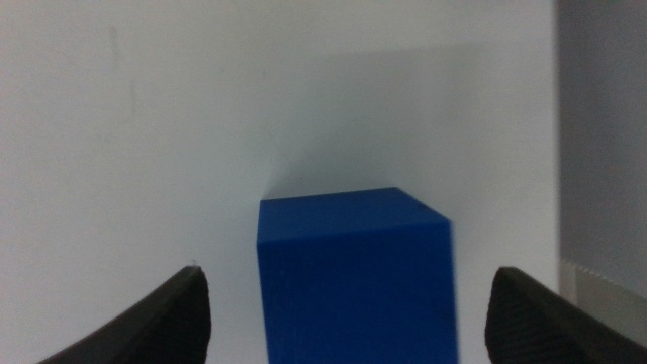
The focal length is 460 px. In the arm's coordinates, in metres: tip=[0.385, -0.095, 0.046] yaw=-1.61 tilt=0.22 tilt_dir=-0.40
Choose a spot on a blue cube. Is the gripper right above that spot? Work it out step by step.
Blue cube: at (354, 275)
Spot straight below the gripper: (349, 303)
Offset right in the picture ≈ 0.001 m
Offset up in the picture ≈ 0.008 m
Picture right, in the arm's axes = (cos(yaw), sin(yaw)) = (cos(-1.61), sin(-1.61)) = (-0.039, -0.999)
Picture up, in the arm's axes = (-sin(yaw), cos(yaw)) = (0.999, -0.039)
Move = offset right × picture right + offset up × picture up = 0.001 × (-0.039, -0.999) + 0.008 × (0.999, -0.039) = (0.008, -0.001) m
New position = tip + move = (0.385, -0.095) + (0.008, -0.001) = (0.393, -0.096) m
Length of the move = √(0.008² + (-0.001)²) = 0.008 m
Lined up (within 0.02 m)? 0.008 < 0.02, so yes
